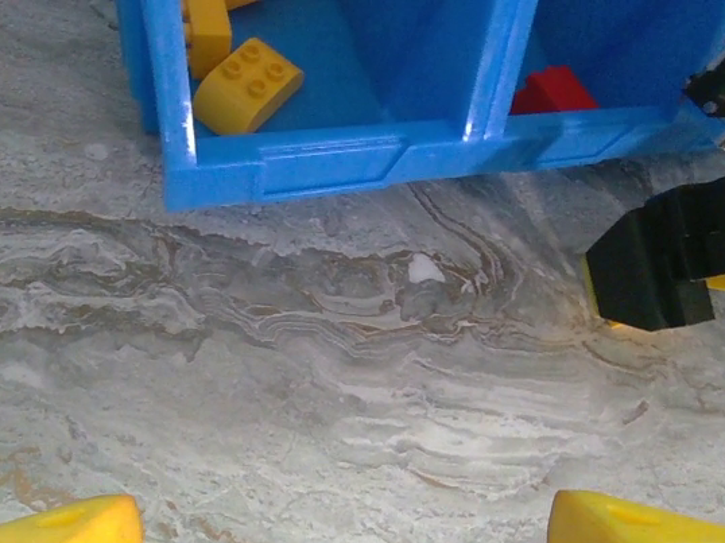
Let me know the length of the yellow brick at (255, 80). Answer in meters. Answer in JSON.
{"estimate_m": 0.057}
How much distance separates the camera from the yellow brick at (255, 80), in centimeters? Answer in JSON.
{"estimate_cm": 27.3}
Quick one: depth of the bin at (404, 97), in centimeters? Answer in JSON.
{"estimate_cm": 29.3}
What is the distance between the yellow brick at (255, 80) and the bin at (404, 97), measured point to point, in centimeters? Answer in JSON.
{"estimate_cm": 8.3}
